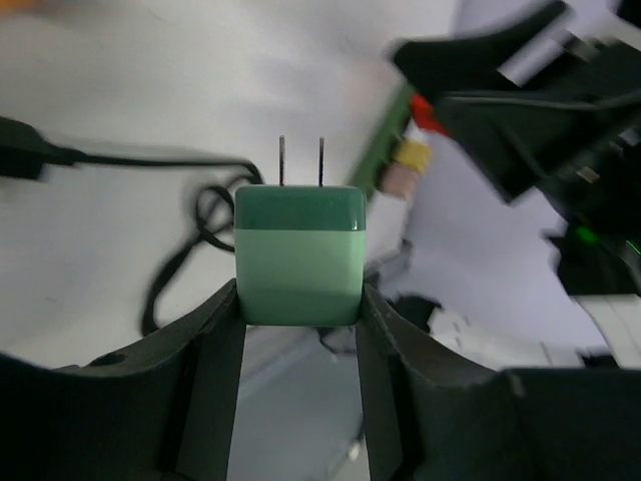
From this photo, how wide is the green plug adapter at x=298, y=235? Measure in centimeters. 4.1
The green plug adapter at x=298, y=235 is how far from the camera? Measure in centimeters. 12.3
